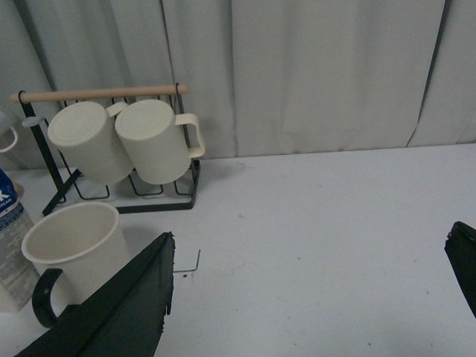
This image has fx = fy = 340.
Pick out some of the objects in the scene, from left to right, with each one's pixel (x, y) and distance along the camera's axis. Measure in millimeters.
- white mug: [6, 123]; 513 mm
- blue and white carton: [18, 277]; 367 mm
- white mug: [84, 131]; 419 mm
- white mug: [86, 241]; 411 mm
- white mug: [150, 131]; 420 mm
- black dish rack: [173, 93]; 488 mm

